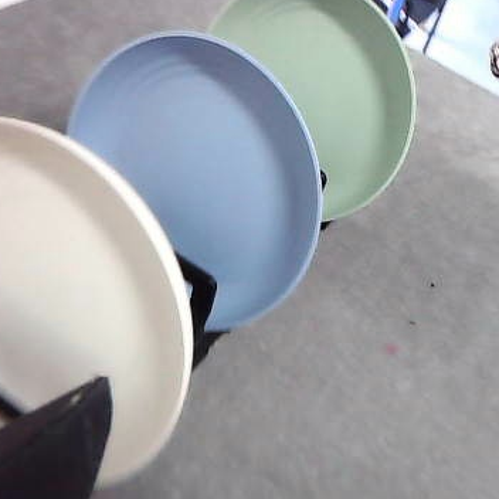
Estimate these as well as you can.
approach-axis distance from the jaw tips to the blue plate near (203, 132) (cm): 33.2
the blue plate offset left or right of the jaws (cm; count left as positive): +8.7
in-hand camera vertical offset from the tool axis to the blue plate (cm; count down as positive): -0.2
